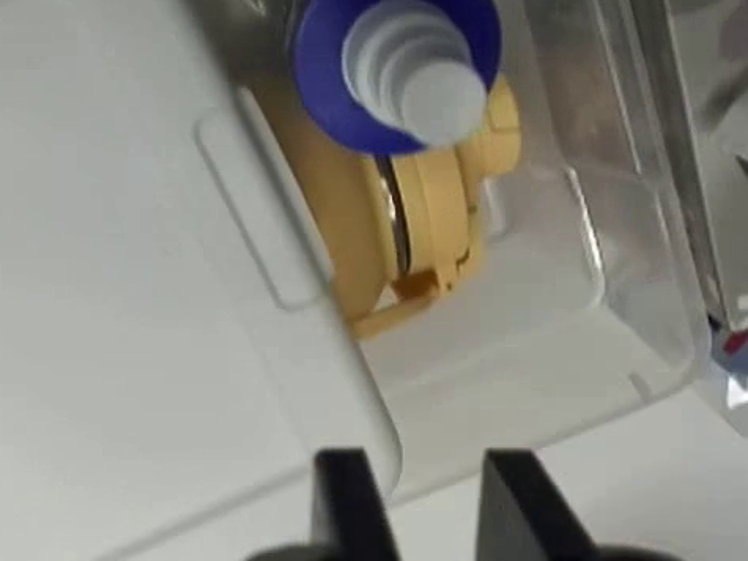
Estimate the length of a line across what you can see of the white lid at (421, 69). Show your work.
Physical size ~ 2.5 cm
Opposite edges: (375, 116), (461, 30)
Apparent size = sqrt((461 - 375)**2 + (116 - 30)**2) = 122 px
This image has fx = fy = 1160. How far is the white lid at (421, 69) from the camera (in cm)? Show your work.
Depth = focal length * physical size / apparent size = 1160 * 2.5 / 122 = 23.8 cm
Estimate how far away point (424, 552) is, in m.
0.492
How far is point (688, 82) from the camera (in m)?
0.304
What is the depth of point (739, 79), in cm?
30.5
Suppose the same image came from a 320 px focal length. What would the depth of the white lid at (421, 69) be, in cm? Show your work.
Depth = focal length * physical size / apparent size = 320 * 2.5 / 122 = 6.6 cm
